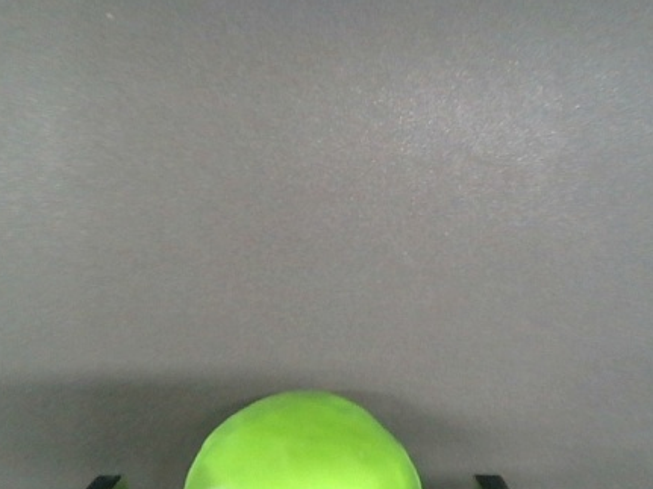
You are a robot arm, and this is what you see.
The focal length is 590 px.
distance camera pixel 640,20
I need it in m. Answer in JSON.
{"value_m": 0.22}
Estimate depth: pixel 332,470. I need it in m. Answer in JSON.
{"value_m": 0.15}
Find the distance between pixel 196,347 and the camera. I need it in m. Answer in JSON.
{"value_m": 0.21}
